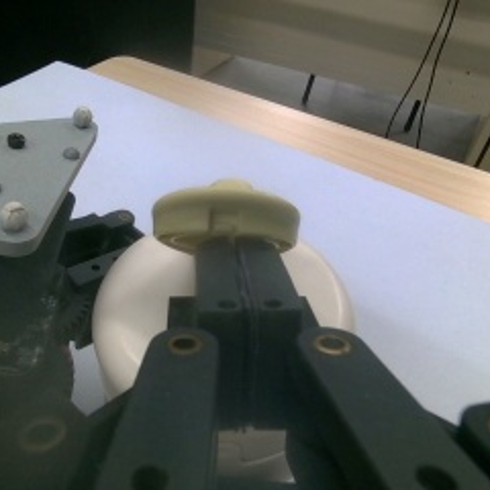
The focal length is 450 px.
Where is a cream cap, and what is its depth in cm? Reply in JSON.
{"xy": [229, 213], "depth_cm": 9.7}
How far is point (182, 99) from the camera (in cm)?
50.7
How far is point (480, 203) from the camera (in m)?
0.370
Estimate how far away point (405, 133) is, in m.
1.532
